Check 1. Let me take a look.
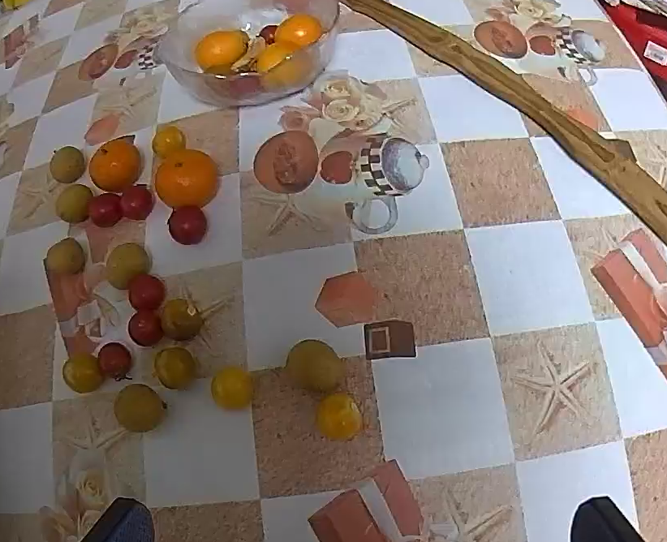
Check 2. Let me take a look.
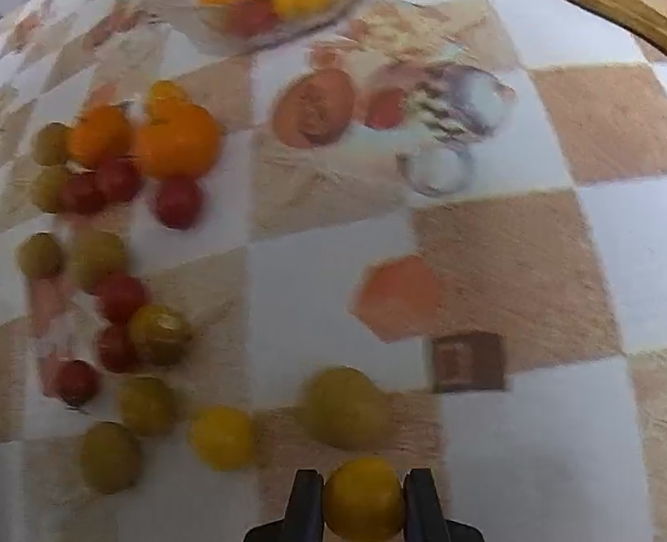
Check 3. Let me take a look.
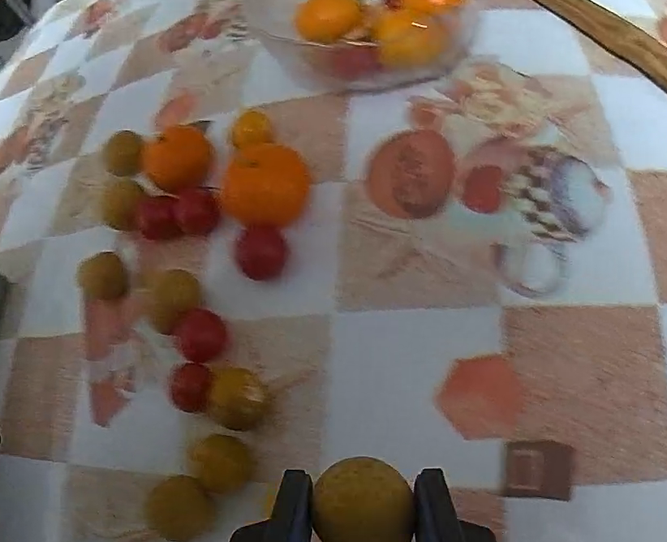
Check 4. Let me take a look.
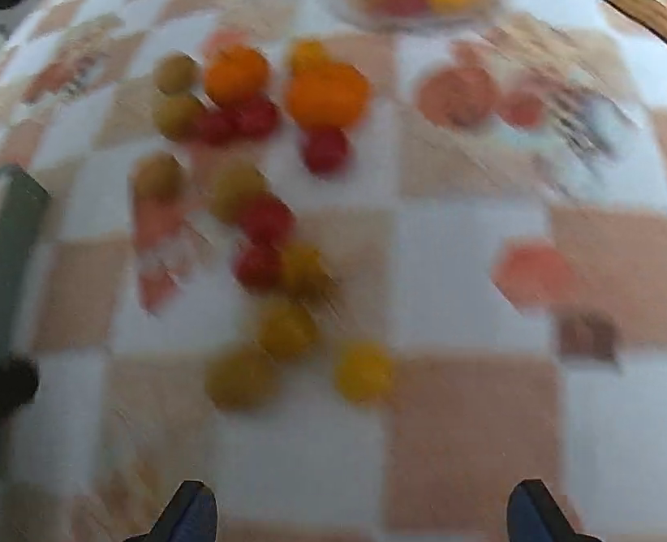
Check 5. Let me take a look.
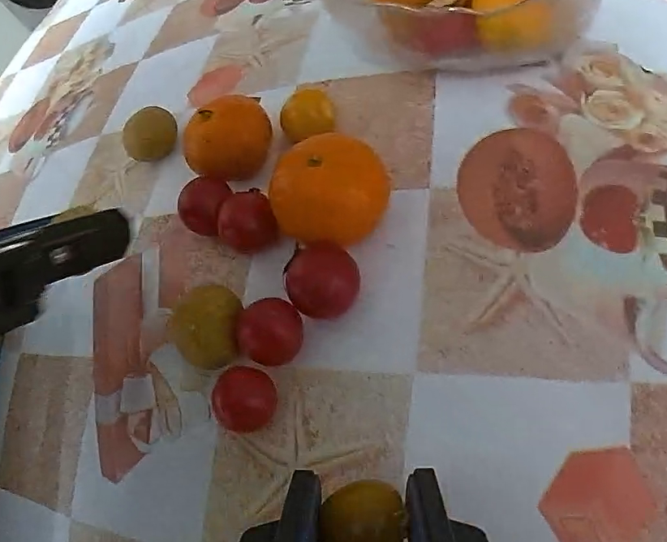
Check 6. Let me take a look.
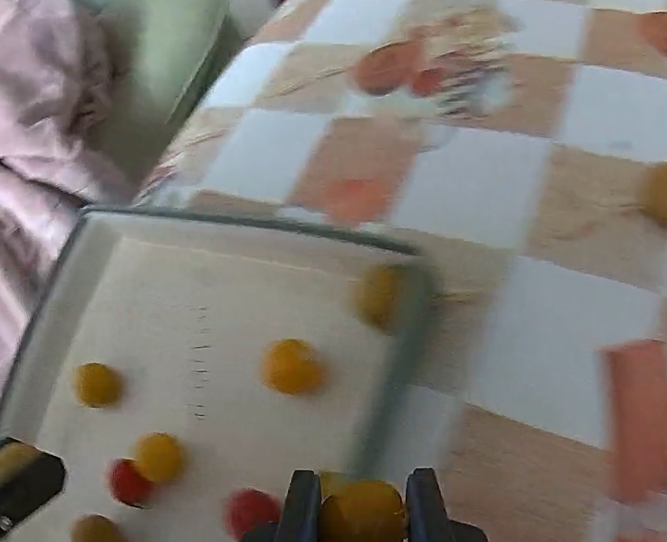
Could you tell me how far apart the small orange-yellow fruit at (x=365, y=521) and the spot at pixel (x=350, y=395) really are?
Around 0.090 meters
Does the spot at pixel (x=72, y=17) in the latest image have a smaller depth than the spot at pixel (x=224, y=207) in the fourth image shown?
Nope
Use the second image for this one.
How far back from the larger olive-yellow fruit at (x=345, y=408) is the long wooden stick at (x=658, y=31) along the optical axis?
Around 0.040 meters
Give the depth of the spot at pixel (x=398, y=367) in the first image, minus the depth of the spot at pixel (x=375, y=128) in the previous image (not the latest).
0.055 meters
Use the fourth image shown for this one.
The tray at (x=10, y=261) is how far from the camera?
Around 0.245 meters
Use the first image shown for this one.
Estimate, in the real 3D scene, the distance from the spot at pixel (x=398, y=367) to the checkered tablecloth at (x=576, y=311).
Around 0.105 meters
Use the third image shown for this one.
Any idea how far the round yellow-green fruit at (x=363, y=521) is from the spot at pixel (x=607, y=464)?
Around 0.099 meters
